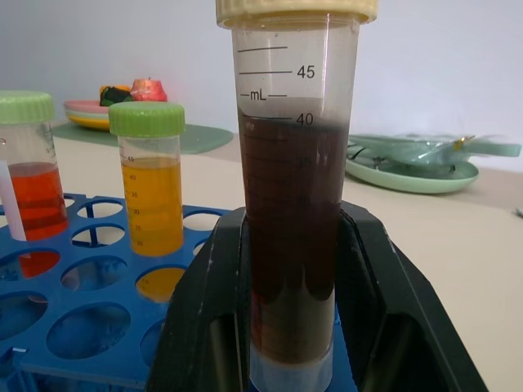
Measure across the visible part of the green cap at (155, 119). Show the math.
Actual size ≈ 3.2 cm
Edge pixels: (109, 119), (184, 119)
Size in the image = 184 - 109 = 75 px
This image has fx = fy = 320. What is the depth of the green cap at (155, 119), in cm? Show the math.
Depth = focal length · actual size / size in the image = 320 · 3.2 / 75 = 13.7 cm
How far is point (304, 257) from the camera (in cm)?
7.9
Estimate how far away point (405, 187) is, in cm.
38.8
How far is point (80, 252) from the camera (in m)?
0.16
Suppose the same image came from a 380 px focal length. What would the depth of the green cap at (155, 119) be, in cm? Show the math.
Depth = focal length · actual size / size in the image = 380 · 3.2 / 75 = 16.2 cm
